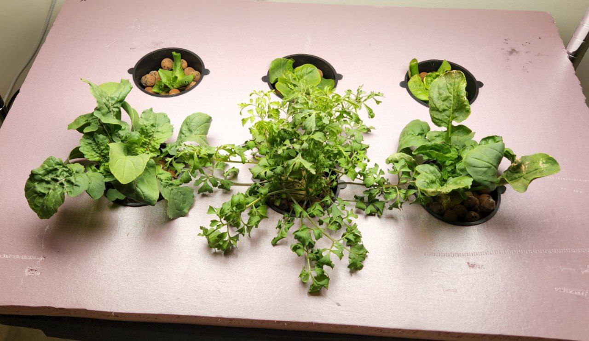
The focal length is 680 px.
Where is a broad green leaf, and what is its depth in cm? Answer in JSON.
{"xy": [46, 187], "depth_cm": 66.7}
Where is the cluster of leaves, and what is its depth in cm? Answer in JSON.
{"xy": [308, 172], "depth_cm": 67.3}
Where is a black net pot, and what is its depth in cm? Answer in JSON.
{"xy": [454, 66], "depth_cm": 85.3}
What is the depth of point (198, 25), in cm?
89.6
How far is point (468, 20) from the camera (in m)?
0.90
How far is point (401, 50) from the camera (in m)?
0.87
